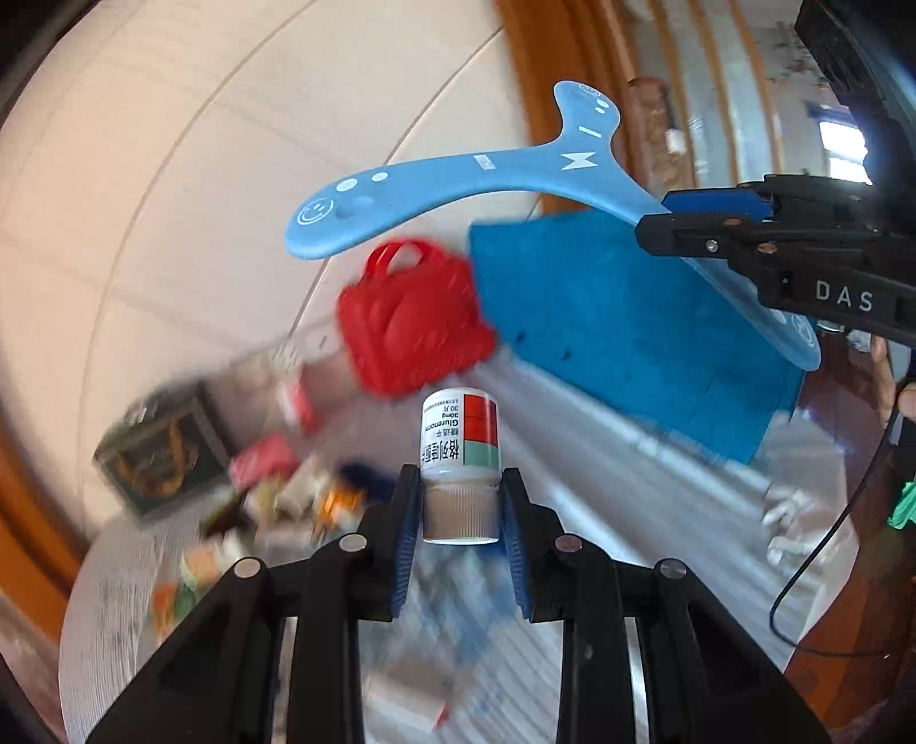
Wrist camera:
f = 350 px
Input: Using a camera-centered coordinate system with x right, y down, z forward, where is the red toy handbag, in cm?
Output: (-7.8, -11.0, 62.6)
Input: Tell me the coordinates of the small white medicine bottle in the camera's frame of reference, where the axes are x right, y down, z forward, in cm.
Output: (0.2, 1.8, 11.8)
